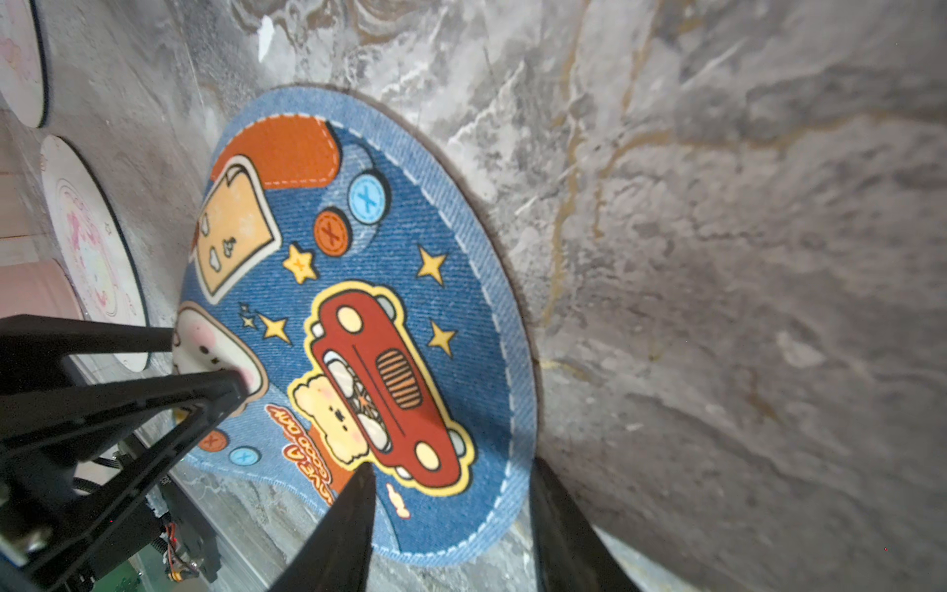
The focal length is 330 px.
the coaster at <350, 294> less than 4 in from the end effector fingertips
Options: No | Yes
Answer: Yes
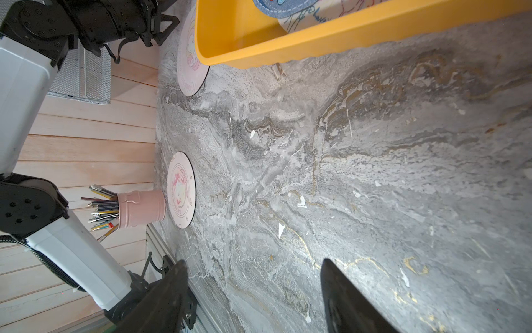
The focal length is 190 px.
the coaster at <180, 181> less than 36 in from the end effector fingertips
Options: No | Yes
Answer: Yes
